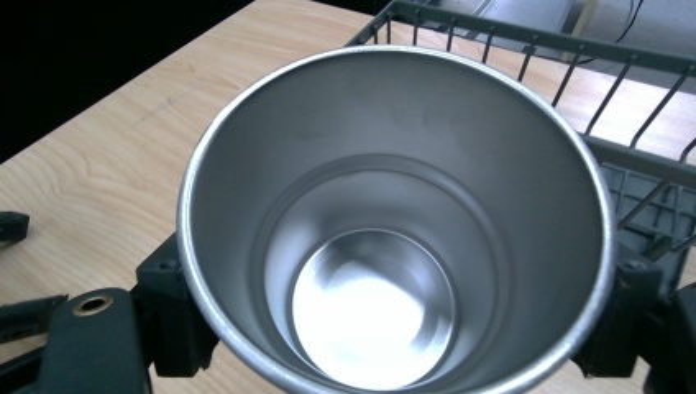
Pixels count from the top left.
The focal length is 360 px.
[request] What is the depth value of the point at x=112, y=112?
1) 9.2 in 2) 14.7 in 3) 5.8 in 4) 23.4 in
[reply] 2) 14.7 in
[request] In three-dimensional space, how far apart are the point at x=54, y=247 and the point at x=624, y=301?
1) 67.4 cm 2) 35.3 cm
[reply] 2) 35.3 cm
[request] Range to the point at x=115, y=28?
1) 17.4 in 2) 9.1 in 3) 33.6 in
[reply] 3) 33.6 in
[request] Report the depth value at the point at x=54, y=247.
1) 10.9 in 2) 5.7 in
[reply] 1) 10.9 in
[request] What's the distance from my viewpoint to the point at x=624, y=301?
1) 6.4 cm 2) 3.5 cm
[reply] 1) 6.4 cm
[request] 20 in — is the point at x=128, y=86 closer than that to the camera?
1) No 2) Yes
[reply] 2) Yes
